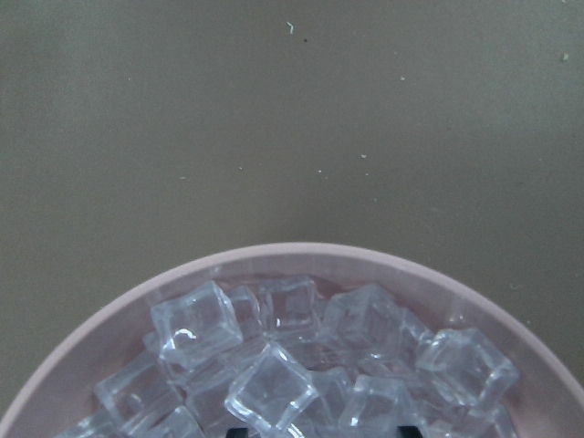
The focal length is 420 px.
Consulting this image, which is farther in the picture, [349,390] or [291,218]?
[291,218]

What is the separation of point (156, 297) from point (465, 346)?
0.347ft

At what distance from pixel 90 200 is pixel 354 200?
14.3cm

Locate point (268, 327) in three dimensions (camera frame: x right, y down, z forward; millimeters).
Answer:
(-9, 39, 157)

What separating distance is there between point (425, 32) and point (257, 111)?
10.5 centimetres

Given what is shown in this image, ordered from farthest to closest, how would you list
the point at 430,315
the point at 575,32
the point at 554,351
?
1. the point at 575,32
2. the point at 554,351
3. the point at 430,315

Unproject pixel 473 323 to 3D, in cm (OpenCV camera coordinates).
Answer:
(6.2, 3.5, 14.5)

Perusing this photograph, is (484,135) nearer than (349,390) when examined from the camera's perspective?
No

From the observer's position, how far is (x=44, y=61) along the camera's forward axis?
241mm

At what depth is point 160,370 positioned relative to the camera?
15.1cm

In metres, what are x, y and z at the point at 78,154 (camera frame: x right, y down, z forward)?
(-0.118, -0.037, 0.234)

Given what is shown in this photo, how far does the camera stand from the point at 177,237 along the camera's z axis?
0.228m

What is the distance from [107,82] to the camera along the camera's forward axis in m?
0.239

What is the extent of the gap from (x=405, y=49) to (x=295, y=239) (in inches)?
4.88

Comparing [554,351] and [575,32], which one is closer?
[554,351]

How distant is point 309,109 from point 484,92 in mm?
98

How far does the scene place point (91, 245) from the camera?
8.97 inches

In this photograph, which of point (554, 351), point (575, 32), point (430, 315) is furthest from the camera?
point (575, 32)

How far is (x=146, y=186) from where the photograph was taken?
0.759 feet

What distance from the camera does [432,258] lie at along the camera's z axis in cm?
22.4

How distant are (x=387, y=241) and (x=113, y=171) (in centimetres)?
15.4

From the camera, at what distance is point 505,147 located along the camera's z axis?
9.10 inches

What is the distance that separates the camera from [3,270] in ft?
0.744
